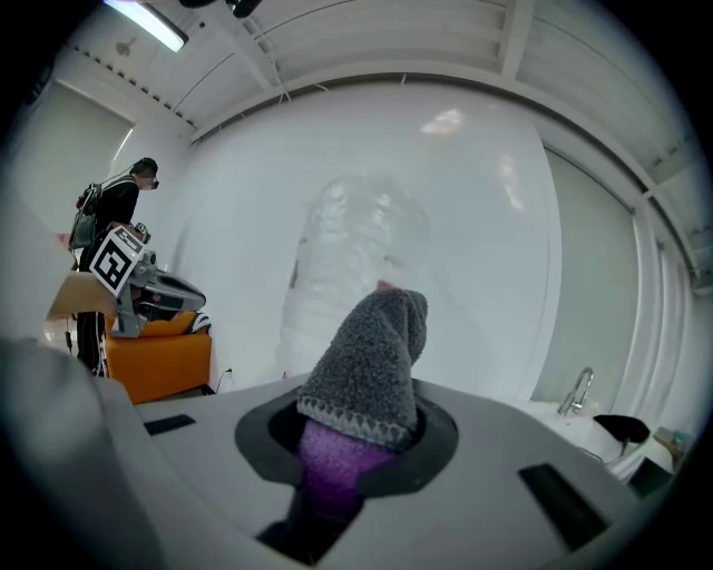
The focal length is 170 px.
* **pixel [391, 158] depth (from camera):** 71.3 cm
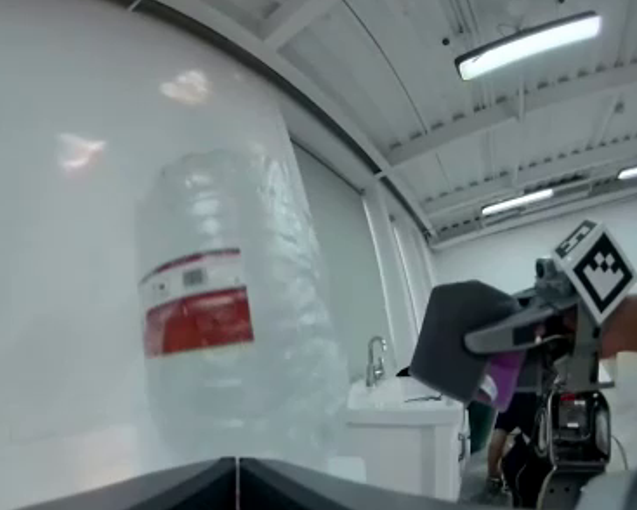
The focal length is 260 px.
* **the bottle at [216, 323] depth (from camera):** 22.4 cm
